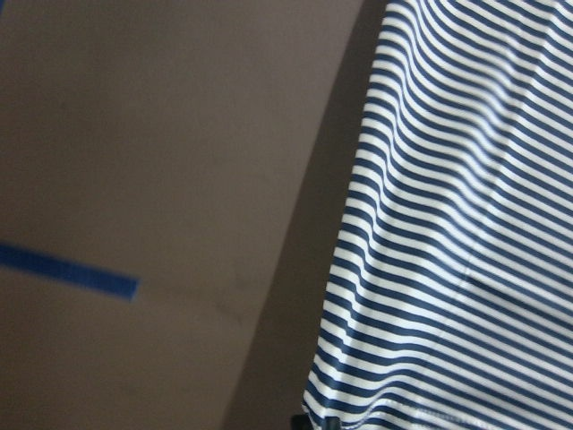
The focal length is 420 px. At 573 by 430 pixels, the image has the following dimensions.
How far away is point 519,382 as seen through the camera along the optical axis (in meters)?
0.22

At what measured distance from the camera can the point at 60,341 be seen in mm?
193

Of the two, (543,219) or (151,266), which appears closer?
(151,266)

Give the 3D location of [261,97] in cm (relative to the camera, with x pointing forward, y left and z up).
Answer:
(19.6, 1.2, 5.6)

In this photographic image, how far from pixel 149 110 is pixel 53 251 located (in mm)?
79

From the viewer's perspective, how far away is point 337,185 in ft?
0.67

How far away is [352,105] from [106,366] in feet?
0.56

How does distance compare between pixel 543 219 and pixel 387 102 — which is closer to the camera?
pixel 387 102

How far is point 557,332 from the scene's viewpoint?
21.9 cm

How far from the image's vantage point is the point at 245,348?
20.0cm

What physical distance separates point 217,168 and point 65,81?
0.261ft

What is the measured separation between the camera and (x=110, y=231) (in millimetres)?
194

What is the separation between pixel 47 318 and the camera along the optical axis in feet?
0.63

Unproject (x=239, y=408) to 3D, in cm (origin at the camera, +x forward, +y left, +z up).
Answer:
(20.0, 2.3, -9.2)

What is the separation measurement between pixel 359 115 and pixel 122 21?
12.0 cm

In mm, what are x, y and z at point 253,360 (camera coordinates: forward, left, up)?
(201, 16, -69)

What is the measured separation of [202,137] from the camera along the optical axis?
194 mm

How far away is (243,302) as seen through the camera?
20.0 cm

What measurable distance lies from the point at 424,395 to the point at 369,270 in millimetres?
71

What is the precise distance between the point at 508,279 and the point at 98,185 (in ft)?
0.69

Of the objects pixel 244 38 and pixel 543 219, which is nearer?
pixel 244 38
